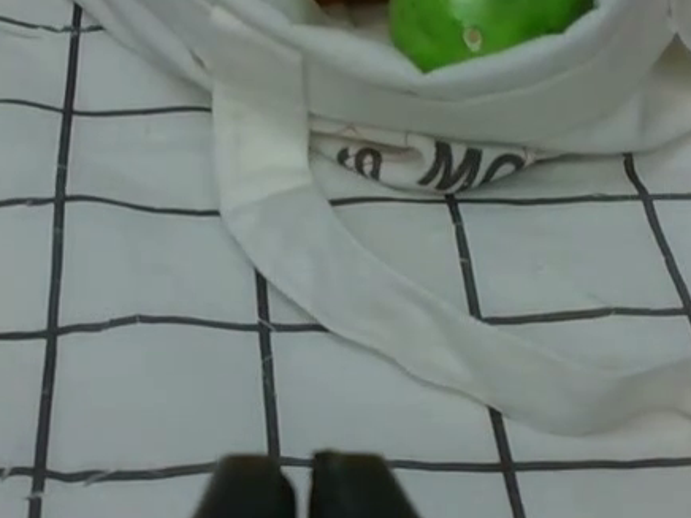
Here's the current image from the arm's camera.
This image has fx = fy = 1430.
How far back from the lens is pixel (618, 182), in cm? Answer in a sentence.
In camera coordinates, pixel (618, 182) has a depth of 35.2 centimeters.
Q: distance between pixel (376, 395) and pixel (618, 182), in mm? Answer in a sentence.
A straight line from pixel (376, 395) to pixel (618, 182) would be 92 millimeters long.
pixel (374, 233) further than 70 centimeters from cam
no
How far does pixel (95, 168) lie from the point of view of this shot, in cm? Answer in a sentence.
From where the picture was taken, pixel (95, 168) is about 34.7 centimeters away.
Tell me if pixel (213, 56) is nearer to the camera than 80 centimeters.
yes
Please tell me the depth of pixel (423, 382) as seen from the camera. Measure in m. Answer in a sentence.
Measured from the camera, pixel (423, 382) is 0.304 meters away.
